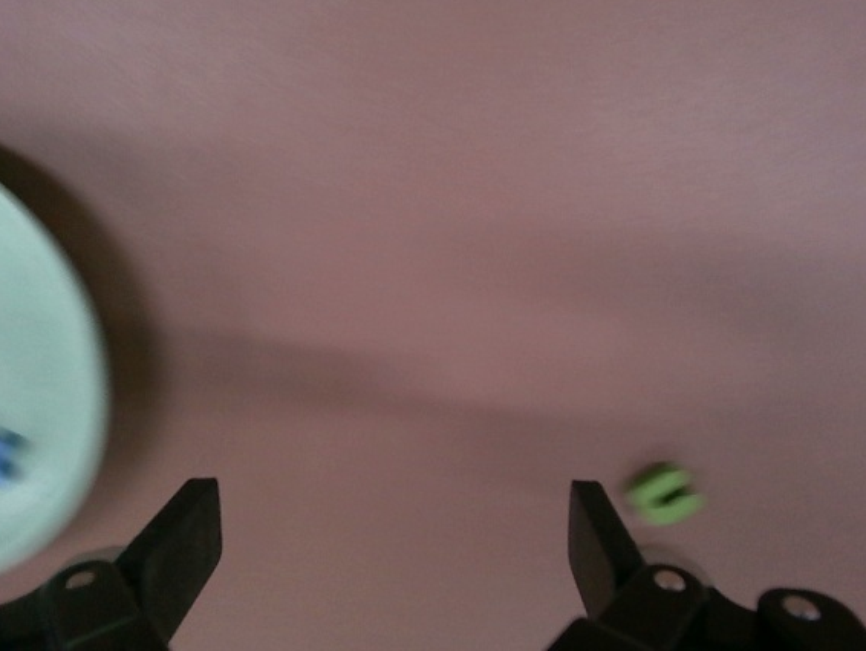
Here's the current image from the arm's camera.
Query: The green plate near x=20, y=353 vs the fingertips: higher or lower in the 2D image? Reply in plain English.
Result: The green plate near x=20, y=353 is higher in the 2D image.
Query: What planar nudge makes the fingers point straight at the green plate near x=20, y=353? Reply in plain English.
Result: The planar move that aligns the end effector with the green plate near x=20, y=353 is 165 mm left and 28 mm up.
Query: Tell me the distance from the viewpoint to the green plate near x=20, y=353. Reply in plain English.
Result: In camera coordinates, the green plate near x=20, y=353 has a depth of 250 mm.
